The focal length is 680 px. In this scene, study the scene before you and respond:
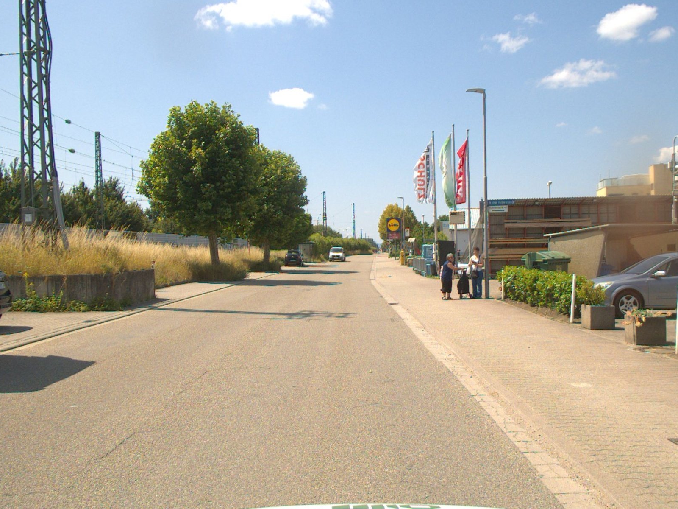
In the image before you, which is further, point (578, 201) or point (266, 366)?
point (578, 201)

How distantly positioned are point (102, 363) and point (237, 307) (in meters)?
10.1

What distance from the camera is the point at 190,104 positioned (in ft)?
118

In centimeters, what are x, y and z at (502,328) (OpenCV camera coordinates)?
(327, 140, 1363)

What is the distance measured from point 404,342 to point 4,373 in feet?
20.3

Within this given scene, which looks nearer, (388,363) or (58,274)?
(388,363)

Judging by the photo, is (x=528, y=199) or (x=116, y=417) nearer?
(x=116, y=417)

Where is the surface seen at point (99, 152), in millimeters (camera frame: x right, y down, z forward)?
(-23736, -9624, 68073)

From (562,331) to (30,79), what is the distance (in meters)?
16.3

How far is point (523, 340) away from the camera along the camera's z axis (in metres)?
11.7

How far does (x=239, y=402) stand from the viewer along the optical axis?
280 inches

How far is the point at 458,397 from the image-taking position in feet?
24.1

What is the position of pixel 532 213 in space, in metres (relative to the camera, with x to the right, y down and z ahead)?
(15.36, -3.09, 54.24)

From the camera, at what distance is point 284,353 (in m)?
10.6

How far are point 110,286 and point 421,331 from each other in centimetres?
877

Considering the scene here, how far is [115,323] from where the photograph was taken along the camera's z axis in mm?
15245

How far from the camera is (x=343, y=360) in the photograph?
979 cm

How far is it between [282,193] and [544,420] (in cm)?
4749

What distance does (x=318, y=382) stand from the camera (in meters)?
8.16

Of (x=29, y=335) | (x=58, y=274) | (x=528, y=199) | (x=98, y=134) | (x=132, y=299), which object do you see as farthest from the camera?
(x=98, y=134)

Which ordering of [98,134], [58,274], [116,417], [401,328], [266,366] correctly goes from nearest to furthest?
[116,417], [266,366], [401,328], [58,274], [98,134]

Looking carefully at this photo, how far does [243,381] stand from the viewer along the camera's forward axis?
8250mm

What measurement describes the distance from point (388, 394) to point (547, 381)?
2.00 metres
